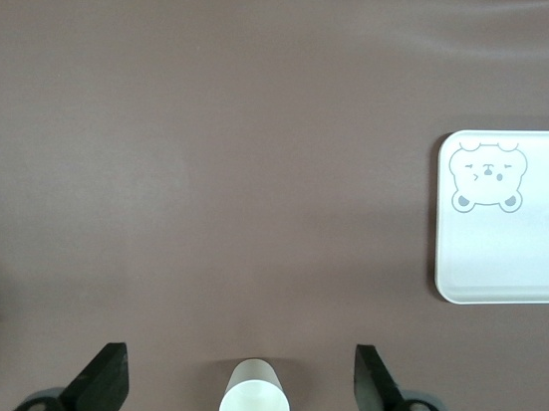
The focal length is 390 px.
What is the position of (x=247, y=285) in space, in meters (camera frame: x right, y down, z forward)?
(-0.034, 0.102, 0.490)

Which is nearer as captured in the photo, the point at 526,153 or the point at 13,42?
the point at 13,42

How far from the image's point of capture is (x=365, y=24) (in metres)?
0.494

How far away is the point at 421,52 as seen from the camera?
498 millimetres

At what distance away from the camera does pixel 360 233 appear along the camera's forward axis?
0.497 metres

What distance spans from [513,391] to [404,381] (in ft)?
0.492

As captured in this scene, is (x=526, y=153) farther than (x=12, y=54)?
Yes

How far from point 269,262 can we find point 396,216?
173 millimetres

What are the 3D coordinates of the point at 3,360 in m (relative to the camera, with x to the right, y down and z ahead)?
(-0.347, 0.199, 0.475)

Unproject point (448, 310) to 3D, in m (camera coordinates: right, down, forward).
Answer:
(0.228, 0.139, 0.504)

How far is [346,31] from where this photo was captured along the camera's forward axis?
492 mm

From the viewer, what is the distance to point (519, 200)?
1.658ft

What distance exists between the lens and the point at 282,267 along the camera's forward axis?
1.614ft

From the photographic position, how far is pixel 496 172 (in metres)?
0.503

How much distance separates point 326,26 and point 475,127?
231 millimetres

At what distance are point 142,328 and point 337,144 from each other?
341 mm

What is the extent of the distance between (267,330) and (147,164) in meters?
0.260

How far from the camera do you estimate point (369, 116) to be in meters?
0.495

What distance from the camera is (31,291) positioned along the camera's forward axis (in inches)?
18.73

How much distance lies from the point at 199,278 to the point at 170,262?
0.042 metres
